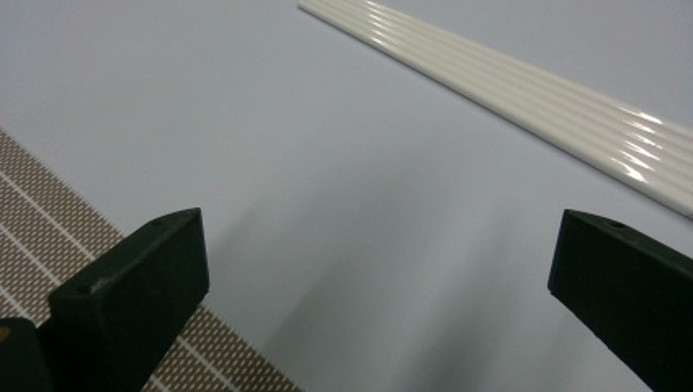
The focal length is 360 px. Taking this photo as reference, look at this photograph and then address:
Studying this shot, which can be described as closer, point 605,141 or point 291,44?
point 605,141

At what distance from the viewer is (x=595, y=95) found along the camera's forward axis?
6.81 inches

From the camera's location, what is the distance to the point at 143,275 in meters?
0.063

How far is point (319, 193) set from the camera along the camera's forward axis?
0.482 feet

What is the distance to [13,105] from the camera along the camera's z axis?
0.546 feet

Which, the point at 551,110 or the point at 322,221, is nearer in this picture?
the point at 322,221

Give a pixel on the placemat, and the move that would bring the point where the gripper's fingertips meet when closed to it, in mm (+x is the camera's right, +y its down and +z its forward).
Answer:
[41, 221], offset (-128, 2, 23)

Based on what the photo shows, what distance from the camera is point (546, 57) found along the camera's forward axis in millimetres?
188

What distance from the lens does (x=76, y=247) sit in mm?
132

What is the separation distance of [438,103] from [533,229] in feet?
0.238

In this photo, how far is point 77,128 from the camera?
0.161 meters

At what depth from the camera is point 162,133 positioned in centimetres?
16.0

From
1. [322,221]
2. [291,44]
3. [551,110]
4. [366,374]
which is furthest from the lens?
[291,44]

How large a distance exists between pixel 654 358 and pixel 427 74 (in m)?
0.149

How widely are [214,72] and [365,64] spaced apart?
77mm

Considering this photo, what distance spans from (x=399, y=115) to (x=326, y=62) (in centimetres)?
5.0

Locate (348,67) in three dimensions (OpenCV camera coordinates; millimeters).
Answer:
(1, -66, 183)

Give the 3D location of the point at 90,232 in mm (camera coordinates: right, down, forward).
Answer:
(-98, 14, 135)

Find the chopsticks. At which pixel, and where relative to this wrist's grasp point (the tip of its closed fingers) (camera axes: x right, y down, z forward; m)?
(523, 90), offset (0.077, -0.059, 0.060)
